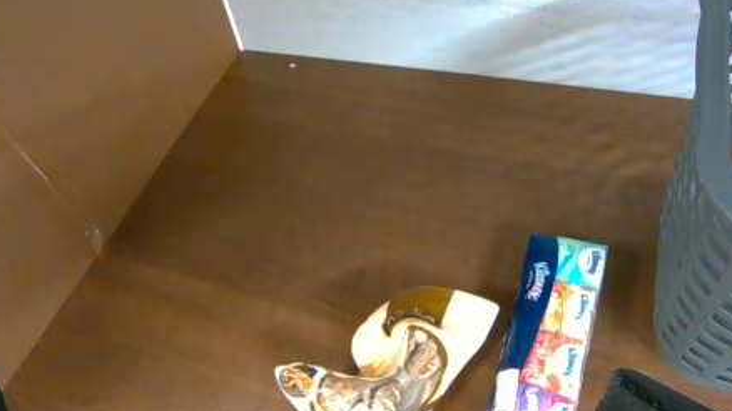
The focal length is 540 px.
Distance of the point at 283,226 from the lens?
681 millimeters

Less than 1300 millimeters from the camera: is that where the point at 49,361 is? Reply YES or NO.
YES

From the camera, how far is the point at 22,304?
593 millimeters

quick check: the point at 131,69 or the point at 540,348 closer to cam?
The point at 540,348

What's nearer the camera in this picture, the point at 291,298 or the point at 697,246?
The point at 697,246

